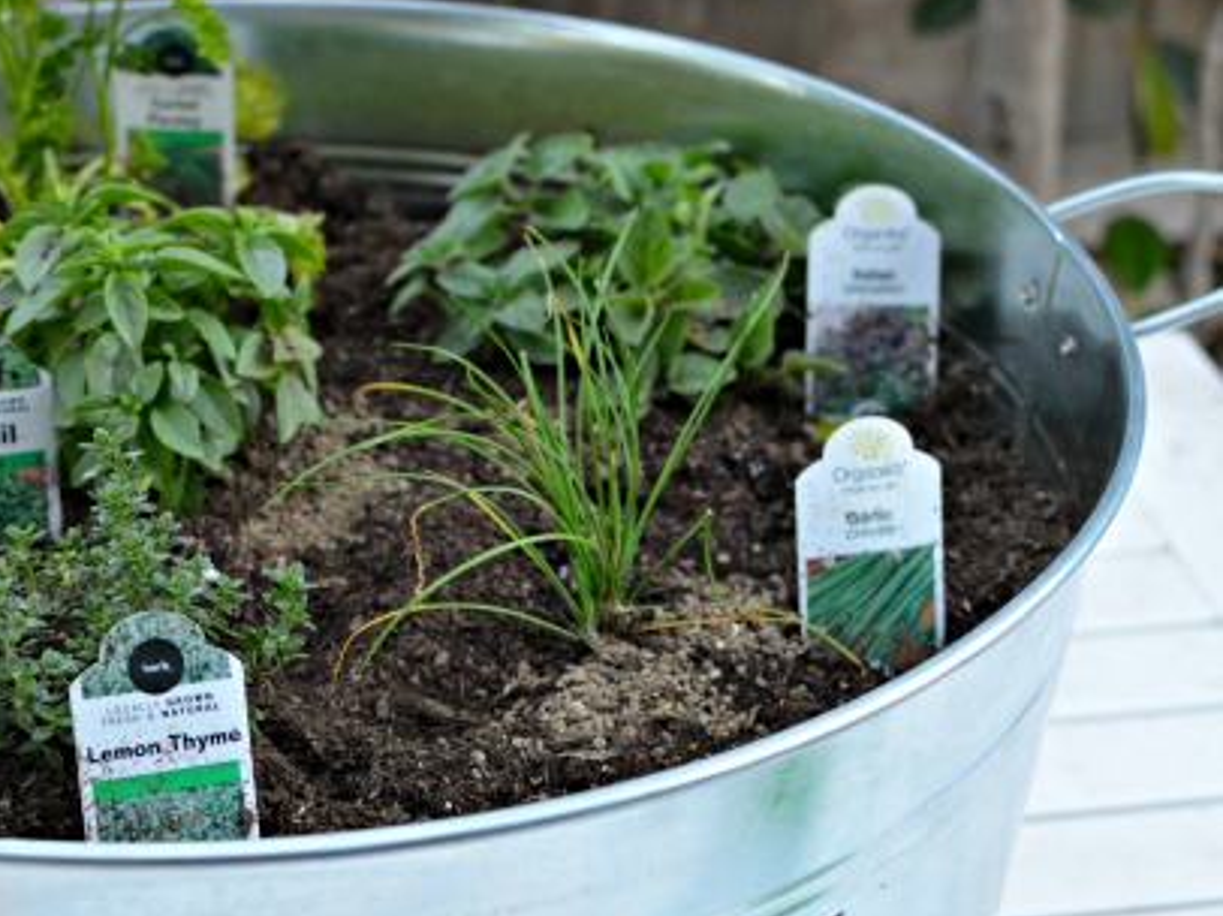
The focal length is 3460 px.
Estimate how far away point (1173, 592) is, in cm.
146.6
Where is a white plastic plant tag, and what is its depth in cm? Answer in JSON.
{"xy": [872, 543], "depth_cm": 112.4}
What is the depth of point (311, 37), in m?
1.472
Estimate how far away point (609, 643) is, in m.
1.141
